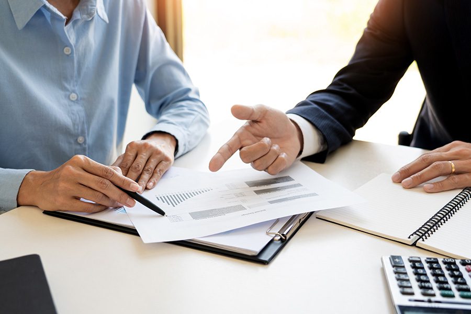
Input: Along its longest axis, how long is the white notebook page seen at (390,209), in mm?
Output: About 193 millimetres
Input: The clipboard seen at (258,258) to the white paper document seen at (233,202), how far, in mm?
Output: About 131 millimetres
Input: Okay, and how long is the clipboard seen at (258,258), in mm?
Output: About 300 millimetres
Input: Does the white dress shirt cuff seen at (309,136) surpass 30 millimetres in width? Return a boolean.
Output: True
